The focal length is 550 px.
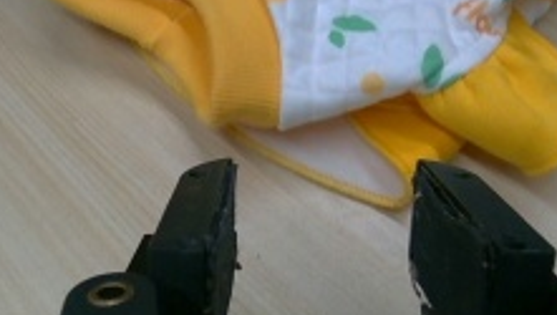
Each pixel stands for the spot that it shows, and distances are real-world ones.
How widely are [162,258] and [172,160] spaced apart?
12.1 cm

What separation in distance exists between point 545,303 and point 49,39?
0.216m

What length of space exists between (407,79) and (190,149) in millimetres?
78

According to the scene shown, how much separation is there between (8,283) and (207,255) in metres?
0.126

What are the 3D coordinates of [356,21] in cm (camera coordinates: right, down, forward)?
(2.5, -4.3, 17.4)

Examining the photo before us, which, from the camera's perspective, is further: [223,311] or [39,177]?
[39,177]

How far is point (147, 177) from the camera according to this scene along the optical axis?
0.188m

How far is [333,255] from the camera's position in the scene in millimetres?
167

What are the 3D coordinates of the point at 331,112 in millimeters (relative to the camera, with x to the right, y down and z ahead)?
(16, -14, 169)

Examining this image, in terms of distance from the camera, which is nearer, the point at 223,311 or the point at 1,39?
the point at 223,311

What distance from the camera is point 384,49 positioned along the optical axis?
166 mm

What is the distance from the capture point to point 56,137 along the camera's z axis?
20.0 cm

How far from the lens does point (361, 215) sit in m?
0.174

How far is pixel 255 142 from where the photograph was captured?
0.616ft

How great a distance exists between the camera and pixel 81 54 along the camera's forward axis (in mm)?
222

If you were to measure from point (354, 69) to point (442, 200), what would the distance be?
8.5cm

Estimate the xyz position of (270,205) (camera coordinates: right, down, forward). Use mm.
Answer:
(-2, 16, 178)

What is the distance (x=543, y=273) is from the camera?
0.225 ft

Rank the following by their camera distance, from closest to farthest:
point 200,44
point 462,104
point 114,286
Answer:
point 114,286 < point 462,104 < point 200,44

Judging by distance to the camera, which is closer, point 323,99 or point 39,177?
point 323,99

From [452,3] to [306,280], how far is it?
97 millimetres

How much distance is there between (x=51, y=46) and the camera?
226 millimetres

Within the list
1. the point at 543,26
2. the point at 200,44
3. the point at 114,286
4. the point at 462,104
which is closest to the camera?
the point at 114,286
